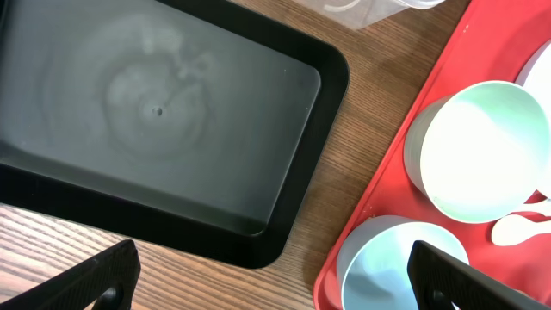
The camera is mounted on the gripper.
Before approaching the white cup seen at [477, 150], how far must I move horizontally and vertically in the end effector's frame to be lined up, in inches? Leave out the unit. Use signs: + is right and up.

7.8, -1.7

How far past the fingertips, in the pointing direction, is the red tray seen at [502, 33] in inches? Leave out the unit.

8.5

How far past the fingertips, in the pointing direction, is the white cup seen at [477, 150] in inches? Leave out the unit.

7.0

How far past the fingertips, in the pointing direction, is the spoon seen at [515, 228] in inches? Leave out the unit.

6.2

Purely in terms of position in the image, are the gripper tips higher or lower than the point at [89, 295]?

higher

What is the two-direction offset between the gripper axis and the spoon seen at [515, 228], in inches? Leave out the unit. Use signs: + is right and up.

10.0, -4.9

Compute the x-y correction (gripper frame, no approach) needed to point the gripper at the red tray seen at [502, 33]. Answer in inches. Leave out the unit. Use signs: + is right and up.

8.4, 2.4

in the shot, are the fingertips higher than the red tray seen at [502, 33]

no

